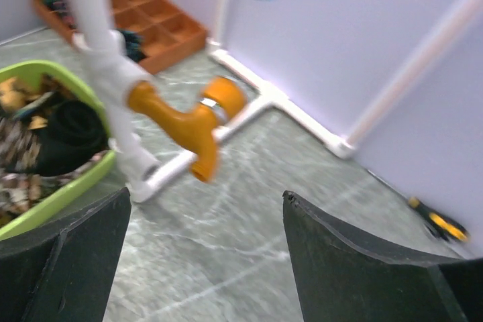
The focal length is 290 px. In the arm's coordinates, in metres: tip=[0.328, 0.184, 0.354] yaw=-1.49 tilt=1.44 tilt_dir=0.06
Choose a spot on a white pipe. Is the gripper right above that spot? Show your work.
White pipe: at (452, 23)
Going straight down, the gripper lands at: (184, 294)
Gap right in the image: about 0.307 m
Gap up in the image: about 0.272 m
Image right, in the arm's axes = (cos(yaw), sin(yaw)) = (cos(-1.49), sin(-1.49)) = (0.081, -0.997)
Image up, in the arm's axes = (-sin(yaw), cos(yaw)) = (0.997, 0.081)
Move = gap right * image right + gap up * image up = 0.307 * (0.081, -0.997) + 0.272 * (0.997, 0.081) = (0.296, -0.284) m
New position = tip + move = (0.328, 0.184) + (0.296, -0.284) = (0.624, -0.100) m
Length of the move = sqrt(0.296^2 + (-0.284)^2) = 0.410 m
Lined up (within 0.02 m)? 0.410 >= 0.02, so no
